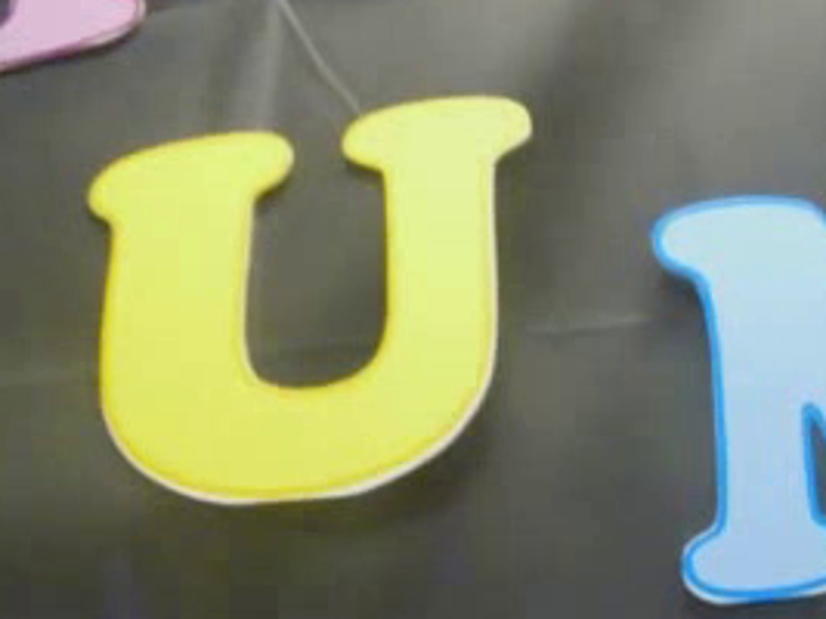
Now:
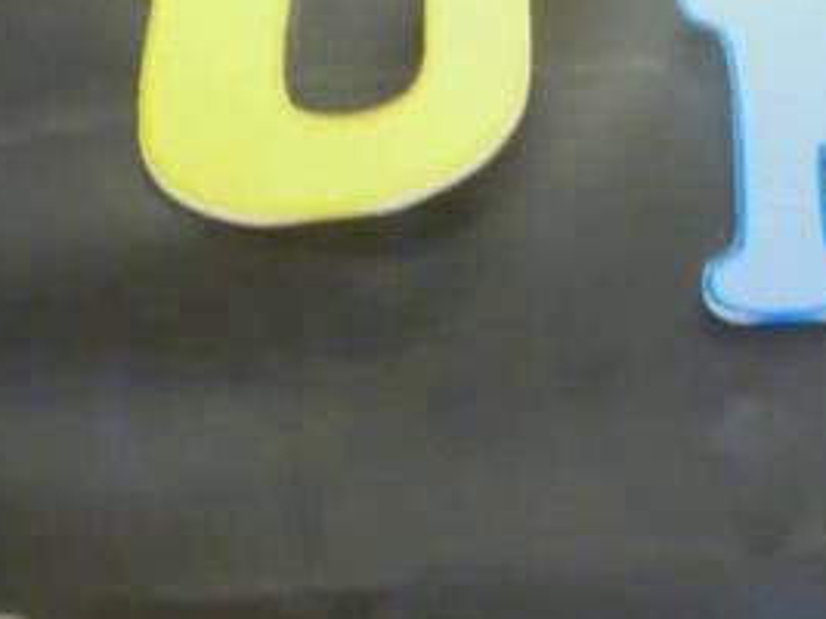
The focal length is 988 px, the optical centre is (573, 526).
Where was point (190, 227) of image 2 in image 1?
[159, 497]
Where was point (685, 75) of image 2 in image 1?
[663, 327]
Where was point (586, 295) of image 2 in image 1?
[564, 574]
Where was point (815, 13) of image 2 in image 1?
[798, 250]
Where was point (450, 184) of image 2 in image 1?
[418, 463]
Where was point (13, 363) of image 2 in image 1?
out of view
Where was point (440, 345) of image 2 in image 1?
out of view
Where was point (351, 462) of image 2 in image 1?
out of view
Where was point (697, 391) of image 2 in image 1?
out of view
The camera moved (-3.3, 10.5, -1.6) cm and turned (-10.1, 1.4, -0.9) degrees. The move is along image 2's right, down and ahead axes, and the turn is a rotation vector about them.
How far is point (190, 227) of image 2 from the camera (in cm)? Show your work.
In image 1: (159, 497)
Lens distortion: too large to triangulate
Depth by eye ≈ 66.2 cm
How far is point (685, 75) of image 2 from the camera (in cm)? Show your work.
In image 1: (663, 327)
Lens distortion: too large to triangulate
Depth by eye ≈ 66.5 cm
